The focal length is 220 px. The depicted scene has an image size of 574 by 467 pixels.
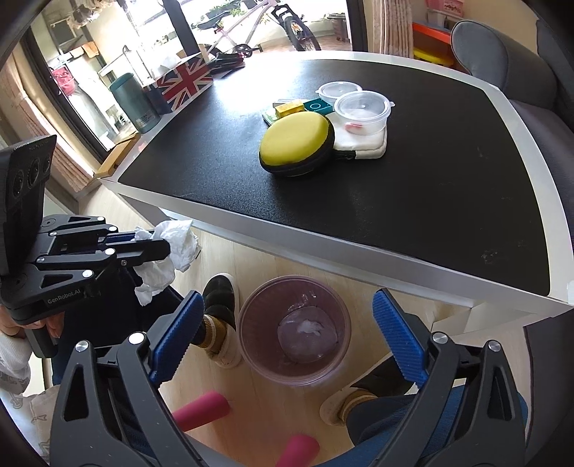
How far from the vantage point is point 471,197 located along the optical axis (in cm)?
15.6

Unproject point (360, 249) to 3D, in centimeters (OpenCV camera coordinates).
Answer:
(5.7, 1.2, 16.4)

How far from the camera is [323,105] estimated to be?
0.784 ft

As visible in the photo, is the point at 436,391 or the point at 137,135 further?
the point at 137,135

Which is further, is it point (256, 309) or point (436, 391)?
point (256, 309)

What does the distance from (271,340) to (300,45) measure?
1.703 meters

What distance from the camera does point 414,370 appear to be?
62 millimetres

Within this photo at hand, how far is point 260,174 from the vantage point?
0.735ft

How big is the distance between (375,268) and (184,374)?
675 mm

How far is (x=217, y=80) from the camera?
45.4cm

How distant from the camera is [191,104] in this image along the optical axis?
0.403 metres

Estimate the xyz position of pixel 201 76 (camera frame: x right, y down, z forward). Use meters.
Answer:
(-0.220, -0.403, 0.432)

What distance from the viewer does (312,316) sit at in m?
0.538

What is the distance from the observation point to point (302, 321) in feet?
1.758

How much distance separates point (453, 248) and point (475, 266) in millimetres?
26

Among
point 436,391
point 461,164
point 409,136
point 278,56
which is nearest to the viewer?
point 436,391

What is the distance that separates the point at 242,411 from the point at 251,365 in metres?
0.291

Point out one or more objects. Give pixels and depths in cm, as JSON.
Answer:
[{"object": "flag-patterned box", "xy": [185, 81], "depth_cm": 40.0}, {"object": "bin", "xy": [251, 309], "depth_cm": 41.8}, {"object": "yellow round case", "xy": [294, 141], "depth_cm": 18.4}, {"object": "white tissue wad", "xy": [310, 328], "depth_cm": 52.2}]
